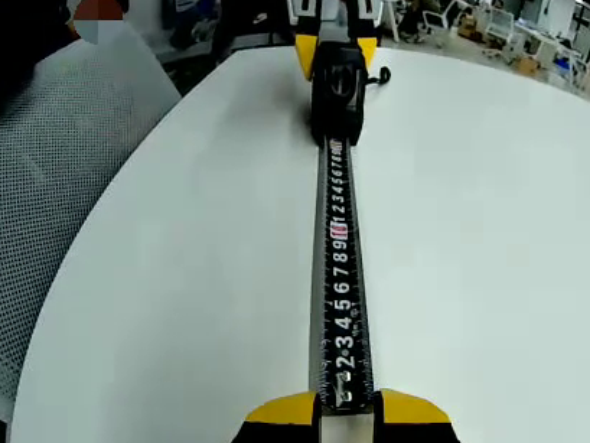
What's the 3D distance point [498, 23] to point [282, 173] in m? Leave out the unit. 4.660
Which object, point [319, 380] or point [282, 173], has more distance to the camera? point [282, 173]
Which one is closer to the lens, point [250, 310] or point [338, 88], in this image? point [250, 310]
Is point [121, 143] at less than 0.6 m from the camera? Yes
